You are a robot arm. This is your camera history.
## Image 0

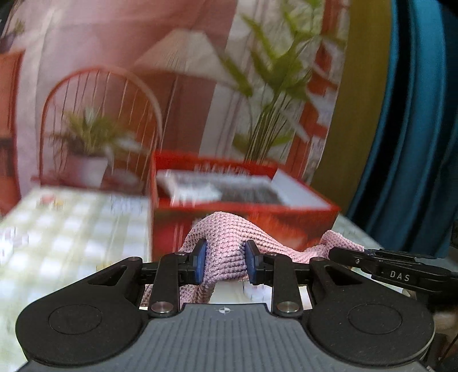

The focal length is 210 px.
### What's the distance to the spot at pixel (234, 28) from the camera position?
The camera is 43.2cm from the spot at pixel (234, 28).

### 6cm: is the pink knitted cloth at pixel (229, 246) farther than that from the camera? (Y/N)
Y

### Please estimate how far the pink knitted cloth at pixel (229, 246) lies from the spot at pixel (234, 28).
roughly 54.8cm

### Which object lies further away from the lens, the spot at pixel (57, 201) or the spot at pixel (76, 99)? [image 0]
It's the spot at pixel (76, 99).

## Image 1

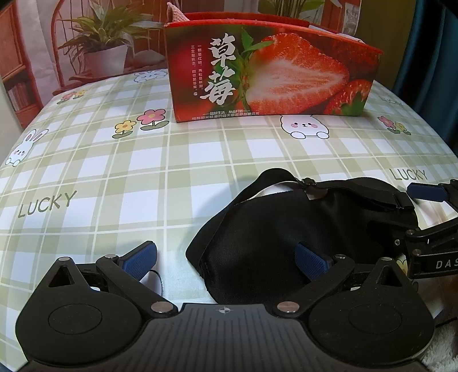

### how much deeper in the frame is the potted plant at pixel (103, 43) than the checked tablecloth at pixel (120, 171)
Depth difference is 18.4cm.

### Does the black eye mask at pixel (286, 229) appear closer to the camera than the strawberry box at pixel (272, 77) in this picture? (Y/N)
Y

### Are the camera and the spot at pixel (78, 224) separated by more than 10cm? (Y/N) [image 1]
Y

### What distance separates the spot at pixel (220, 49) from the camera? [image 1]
Roughly 18.6cm.

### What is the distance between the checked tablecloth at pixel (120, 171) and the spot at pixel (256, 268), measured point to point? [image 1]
15.9cm

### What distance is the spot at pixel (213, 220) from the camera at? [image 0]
I'd say 14.7cm.

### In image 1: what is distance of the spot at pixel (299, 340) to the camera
About 4.4cm.

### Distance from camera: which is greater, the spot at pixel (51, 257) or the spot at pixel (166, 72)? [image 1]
The spot at pixel (166, 72) is the farther one.

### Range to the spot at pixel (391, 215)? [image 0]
It's about 57.2cm away.

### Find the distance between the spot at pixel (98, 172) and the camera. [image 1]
Close to 19.8cm.

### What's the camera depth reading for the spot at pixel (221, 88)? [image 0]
Close to 50.5cm.

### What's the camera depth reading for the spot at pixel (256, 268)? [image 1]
Somewhere near 13.7cm.

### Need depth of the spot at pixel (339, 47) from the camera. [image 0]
Estimated at 48.7cm.

